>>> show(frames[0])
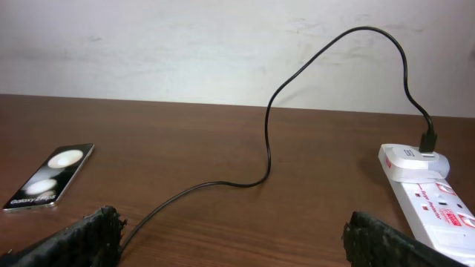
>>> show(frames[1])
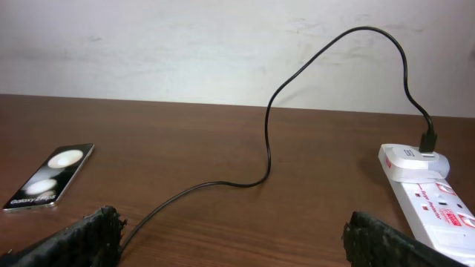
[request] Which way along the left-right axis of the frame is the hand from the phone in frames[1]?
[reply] Right
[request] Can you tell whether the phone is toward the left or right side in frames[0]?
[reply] Left
